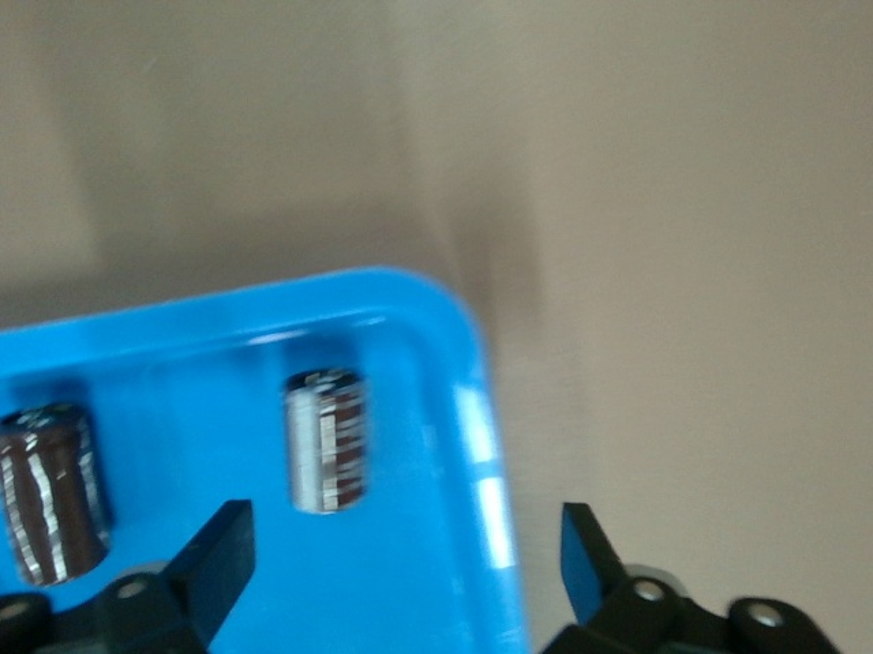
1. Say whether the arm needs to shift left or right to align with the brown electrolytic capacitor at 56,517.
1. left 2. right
1
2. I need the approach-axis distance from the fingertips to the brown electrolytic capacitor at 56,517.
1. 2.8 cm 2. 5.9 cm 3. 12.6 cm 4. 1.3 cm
1
